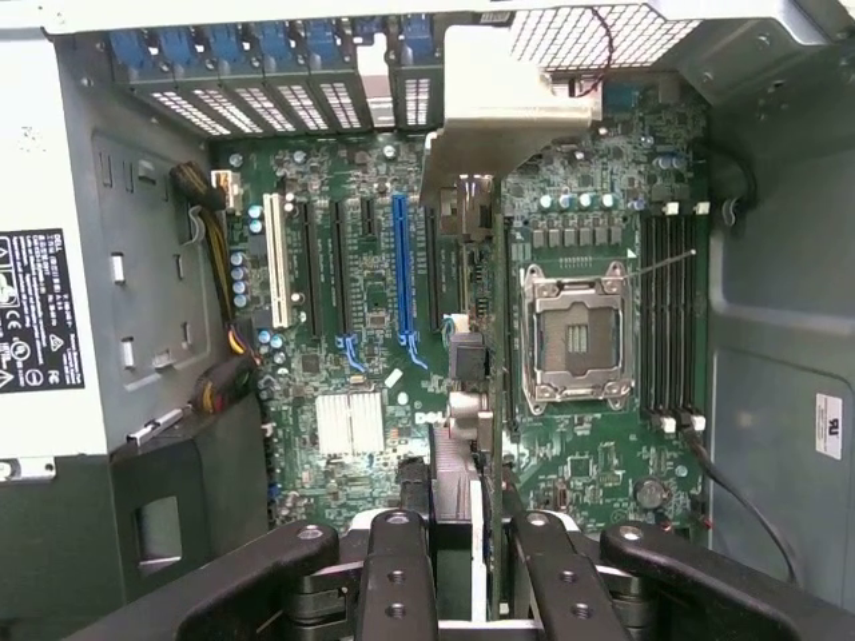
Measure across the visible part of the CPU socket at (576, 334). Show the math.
Physical size: about 8.3 cm
Opposite edges: (575, 278), (579, 399)
Size in the image = sqrt((579 - 575)^2 + (399 - 278)^2) = 121 px
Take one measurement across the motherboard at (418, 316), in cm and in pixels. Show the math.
Physical size: about 31.2 cm
Opposite edges: (246, 324), (706, 303)
Size in the image = sqrt((706 - 246)^2 + (324 - 303)^2) = 460 px
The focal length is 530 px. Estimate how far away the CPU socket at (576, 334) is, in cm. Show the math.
Depth = focal length * physical size / size in the image = 530 * 8.3 / 121 = 36.4 cm
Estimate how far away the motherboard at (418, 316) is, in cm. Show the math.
Depth = focal length * physical size / size in the image = 530 * 31.2 / 460 = 35.9 cm
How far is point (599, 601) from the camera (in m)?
0.077
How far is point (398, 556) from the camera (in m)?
0.092
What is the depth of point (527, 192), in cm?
34.8
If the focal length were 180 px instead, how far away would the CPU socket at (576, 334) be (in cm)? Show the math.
Depth = focal length * physical size / size in the image = 180 * 8.3 / 121 = 12.3 cm
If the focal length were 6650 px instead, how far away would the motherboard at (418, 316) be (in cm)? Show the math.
Depth = focal length * physical size / size in the image = 6650 * 31.2 / 460 = 451.0 cm
